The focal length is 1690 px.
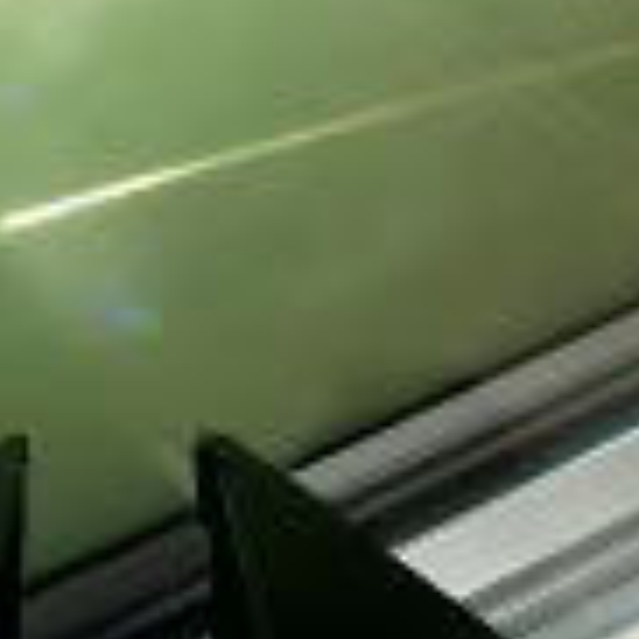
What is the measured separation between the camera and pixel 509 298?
342 millimetres

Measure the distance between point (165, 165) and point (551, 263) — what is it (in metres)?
0.089

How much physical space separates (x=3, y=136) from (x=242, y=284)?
0.058 meters

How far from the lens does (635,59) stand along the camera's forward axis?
32.2cm

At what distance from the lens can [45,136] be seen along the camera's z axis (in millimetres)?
280

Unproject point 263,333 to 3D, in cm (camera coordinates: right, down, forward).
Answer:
(-1.1, 0.3, 32.2)

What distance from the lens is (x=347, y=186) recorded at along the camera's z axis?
1.021 ft

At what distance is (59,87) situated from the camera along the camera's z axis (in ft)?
0.910

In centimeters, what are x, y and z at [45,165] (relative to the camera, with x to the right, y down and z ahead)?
(-4.6, -2.6, 28.3)

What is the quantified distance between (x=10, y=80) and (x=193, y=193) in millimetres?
42

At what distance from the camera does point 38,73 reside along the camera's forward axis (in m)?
0.273

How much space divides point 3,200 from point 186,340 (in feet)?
0.162

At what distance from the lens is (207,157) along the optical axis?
0.296m

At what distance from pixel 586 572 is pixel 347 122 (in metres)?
0.138

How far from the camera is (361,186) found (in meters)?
0.313

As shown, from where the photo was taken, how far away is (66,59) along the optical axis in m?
0.275

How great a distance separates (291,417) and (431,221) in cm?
4.8

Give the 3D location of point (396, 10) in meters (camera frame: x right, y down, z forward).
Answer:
(0.013, -0.054, 0.295)
